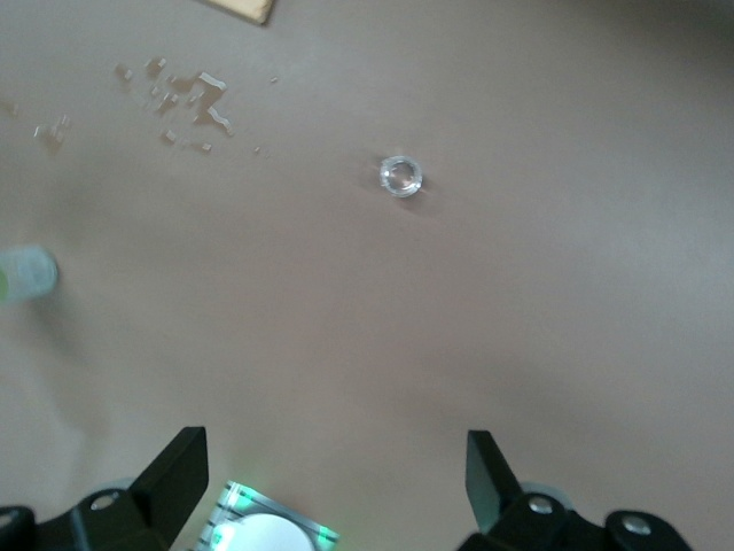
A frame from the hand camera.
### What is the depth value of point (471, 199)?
About 58.3 cm

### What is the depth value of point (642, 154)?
About 55.1 cm

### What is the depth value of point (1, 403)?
About 71.9 cm

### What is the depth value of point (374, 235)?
About 60.5 cm

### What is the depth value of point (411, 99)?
About 56.6 cm

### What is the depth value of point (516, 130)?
About 56.0 cm

